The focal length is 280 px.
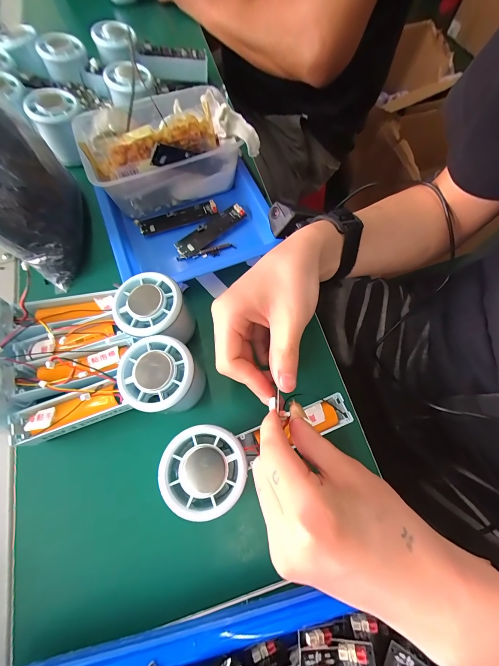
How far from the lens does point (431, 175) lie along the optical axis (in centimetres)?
113.7

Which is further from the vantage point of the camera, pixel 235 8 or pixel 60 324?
pixel 235 8

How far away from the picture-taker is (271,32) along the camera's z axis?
404mm

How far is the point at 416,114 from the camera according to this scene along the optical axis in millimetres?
946

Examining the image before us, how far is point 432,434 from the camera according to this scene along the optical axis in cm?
30.8

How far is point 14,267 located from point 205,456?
0.302 meters

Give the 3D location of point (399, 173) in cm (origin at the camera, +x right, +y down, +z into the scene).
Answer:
(45.1, -48.0, 84.3)

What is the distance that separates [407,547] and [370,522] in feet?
0.071

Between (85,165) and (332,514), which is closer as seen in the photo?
(332,514)

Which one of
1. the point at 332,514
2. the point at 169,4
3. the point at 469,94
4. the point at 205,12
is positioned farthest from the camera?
the point at 169,4

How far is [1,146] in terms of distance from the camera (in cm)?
22.9

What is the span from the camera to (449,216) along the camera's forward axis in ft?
0.998

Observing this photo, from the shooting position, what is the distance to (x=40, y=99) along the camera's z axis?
0.316m

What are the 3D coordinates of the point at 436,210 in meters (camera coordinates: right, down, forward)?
(0.199, -0.130, 0.297)

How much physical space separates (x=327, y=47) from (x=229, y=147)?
0.254m

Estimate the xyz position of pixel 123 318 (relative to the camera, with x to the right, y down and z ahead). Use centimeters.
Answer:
(-10.5, -1.2, 23.4)

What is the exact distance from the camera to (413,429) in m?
0.317

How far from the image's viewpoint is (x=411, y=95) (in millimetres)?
1237

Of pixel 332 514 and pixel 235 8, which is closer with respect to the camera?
pixel 332 514

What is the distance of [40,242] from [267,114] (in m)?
0.549

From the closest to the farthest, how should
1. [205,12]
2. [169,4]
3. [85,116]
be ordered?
[85,116], [205,12], [169,4]

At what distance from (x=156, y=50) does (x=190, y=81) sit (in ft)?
0.187

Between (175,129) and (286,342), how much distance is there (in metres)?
0.234
